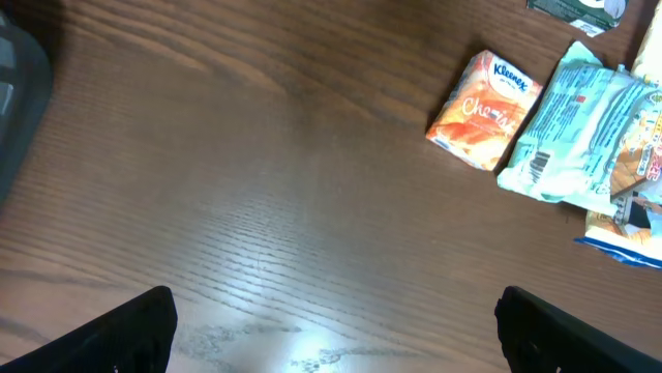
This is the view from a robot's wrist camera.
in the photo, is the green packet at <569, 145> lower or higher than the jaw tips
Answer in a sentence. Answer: The green packet at <569, 145> is higher in the photo.
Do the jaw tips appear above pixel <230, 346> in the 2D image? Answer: Yes.
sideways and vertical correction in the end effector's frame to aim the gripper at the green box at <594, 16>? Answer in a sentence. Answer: It's 195 mm right and 78 mm up in the gripper's frame.
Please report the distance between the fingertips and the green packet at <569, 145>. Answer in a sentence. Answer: The gap is 236 mm.
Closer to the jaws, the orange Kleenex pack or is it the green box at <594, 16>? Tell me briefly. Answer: the orange Kleenex pack
